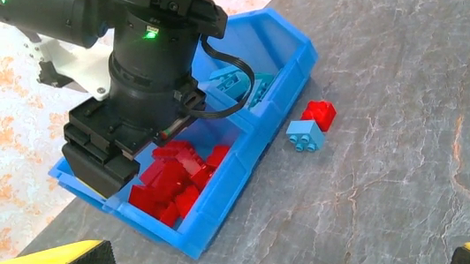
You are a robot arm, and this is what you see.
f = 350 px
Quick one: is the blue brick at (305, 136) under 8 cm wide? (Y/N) Y
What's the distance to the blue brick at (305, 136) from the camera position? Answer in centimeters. About 38.9 cm
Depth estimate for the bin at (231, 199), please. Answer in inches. About 15.0 in
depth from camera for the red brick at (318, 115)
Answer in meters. About 0.415 m
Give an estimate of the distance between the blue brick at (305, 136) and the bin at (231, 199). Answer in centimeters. About 10.7 cm
